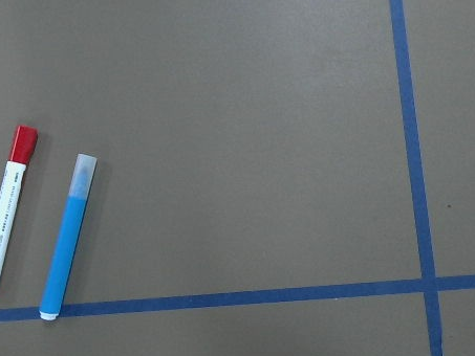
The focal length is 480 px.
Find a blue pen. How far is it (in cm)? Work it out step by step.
Pixel: (85, 168)
Edge pixels: (47, 320), (88, 156)
Span in the image = √((88 − 47)² + (320 − 156)²) = 169 px
True span ≈ 13.2 cm
Distance from the camera = focal length × true span / span in the image = 480 × 13.2 / 169 = 37.5 cm
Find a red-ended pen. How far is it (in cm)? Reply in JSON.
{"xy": [24, 141], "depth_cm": 39.4}
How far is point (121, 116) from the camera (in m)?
0.399
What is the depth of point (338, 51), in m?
0.384
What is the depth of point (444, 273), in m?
0.361
